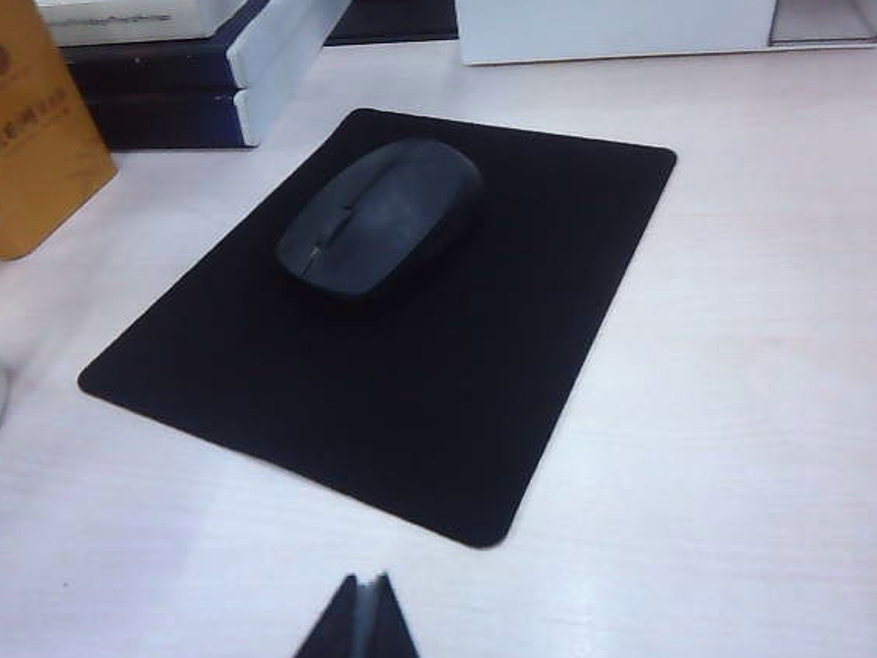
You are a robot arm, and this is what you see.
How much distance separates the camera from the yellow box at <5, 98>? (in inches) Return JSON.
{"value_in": 12.6}
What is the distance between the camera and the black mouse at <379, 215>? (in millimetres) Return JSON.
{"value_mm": 283}
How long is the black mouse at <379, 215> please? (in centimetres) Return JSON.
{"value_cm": 9.0}
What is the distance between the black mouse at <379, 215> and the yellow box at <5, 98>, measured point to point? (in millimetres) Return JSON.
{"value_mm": 185}
